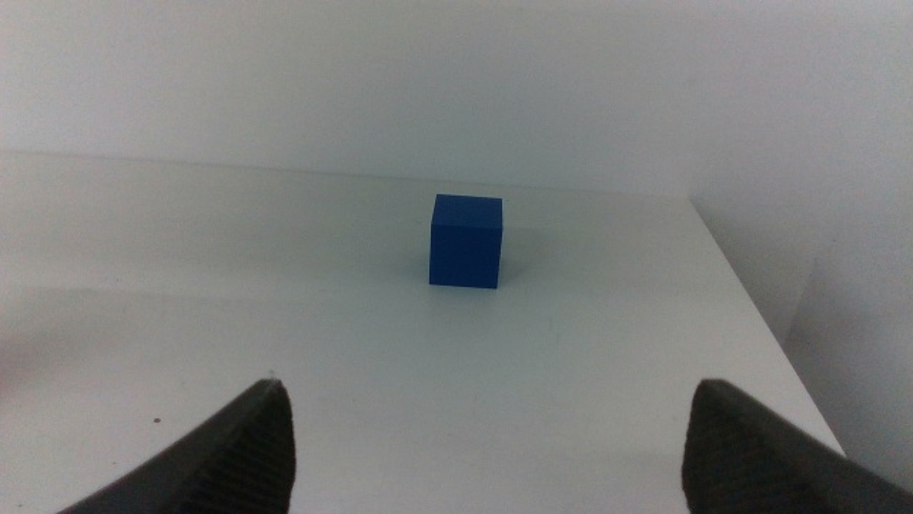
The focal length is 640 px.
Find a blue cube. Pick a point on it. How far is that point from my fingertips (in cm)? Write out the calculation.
Where the fingertips would meet: at (487, 434), depth: about 11.9 cm
Blue cube: at (467, 220), depth: about 45.7 cm
Ahead = object depth - fingertip depth = 45.7 - 11.9 = 33.8 cm
Right of the fingertips: about 0.7 cm
Down from the fingertips: about -6.0 cm
Straight-line distance = sqrt(ahead^2 + right^2 + down^2) = sqrt(33.8^2 + 0.7^2 + (-6.0)^2) = 34.3 cm
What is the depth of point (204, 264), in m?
0.48
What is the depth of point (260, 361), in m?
0.39
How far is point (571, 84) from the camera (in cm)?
60.1
